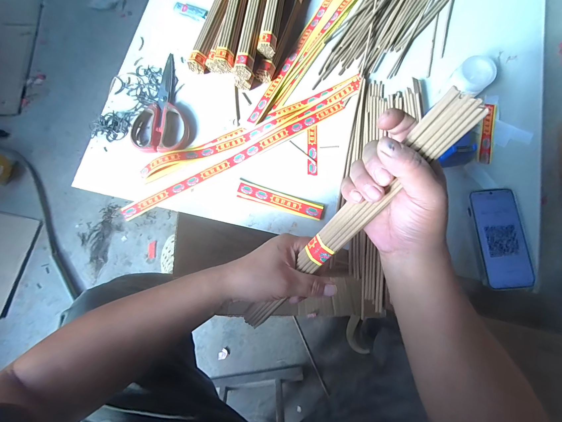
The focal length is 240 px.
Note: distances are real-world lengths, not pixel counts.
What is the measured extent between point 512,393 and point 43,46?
1533 mm

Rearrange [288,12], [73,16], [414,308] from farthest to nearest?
1. [73,16]
2. [288,12]
3. [414,308]

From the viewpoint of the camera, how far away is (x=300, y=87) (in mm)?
447

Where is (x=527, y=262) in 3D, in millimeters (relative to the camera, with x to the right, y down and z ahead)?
(383, 81, 371)

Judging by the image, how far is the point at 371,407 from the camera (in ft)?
1.173

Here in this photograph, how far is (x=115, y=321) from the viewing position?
257 millimetres

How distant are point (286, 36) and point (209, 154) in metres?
0.264

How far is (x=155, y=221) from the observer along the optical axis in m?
0.844

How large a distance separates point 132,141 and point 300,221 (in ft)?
1.084

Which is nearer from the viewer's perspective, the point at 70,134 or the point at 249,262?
the point at 249,262

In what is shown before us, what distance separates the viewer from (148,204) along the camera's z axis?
41.3cm

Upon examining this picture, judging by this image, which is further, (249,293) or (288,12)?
(288,12)

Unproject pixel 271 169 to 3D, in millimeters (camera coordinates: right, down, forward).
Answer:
(-16, -72, 417)

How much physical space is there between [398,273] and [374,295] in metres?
0.134

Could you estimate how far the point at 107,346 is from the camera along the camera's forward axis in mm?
246

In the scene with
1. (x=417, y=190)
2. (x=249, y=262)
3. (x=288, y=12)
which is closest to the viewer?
(x=417, y=190)

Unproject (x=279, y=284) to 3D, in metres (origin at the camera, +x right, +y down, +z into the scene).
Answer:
(-0.002, 0.082, 0.265)

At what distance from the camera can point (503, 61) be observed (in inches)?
17.71

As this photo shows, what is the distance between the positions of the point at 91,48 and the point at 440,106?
136.8 cm

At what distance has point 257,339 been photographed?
2.498 ft

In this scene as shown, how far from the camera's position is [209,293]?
275 millimetres

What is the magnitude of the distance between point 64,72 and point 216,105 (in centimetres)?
94.6

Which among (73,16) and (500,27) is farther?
(73,16)
